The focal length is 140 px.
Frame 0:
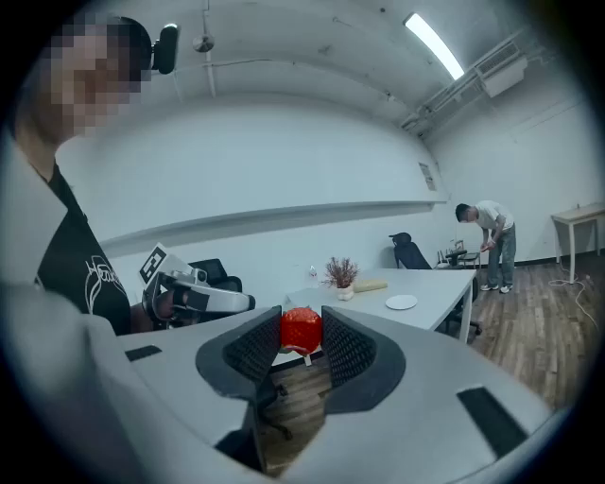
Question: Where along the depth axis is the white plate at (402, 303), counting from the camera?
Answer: Roughly 0.56m

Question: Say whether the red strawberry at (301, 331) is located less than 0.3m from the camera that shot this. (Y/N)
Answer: Y

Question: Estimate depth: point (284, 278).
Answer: Roughly 1.20m

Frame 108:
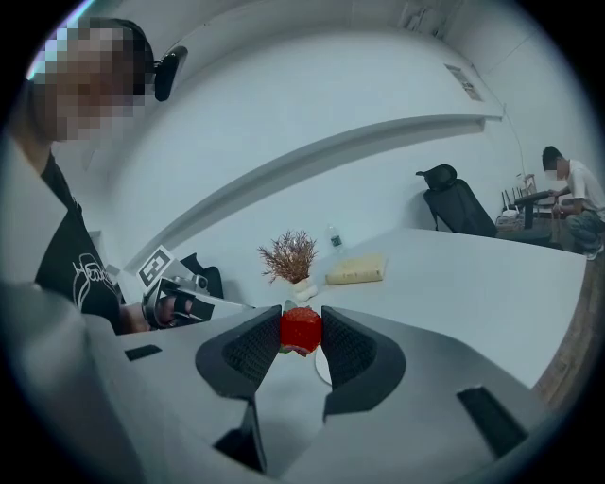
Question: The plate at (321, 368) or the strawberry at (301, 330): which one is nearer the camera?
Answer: The strawberry

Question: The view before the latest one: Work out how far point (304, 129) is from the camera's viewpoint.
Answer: Roughly 1.30m

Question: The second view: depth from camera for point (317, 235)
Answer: Roughly 0.98m

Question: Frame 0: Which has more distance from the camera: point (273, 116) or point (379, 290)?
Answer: Point (273, 116)

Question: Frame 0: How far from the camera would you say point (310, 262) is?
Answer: Roughly 1.29m

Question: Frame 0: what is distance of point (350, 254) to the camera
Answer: Roughly 1.42m

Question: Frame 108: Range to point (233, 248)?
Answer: Roughly 1.05m

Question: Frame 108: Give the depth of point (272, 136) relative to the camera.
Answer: Roughly 0.79m

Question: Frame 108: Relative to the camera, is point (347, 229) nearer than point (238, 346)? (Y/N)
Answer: N

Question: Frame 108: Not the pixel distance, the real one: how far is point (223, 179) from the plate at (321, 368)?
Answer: Roughly 1.07m

